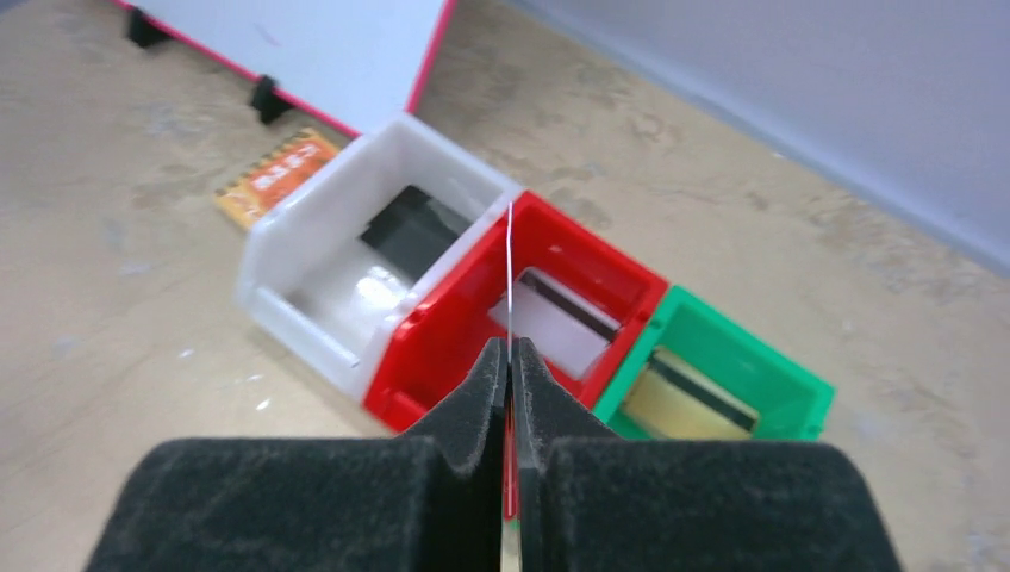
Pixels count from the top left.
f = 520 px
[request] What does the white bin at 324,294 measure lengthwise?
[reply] roughly 18.2 centimetres
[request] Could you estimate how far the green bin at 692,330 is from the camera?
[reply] roughly 35.0 centimetres
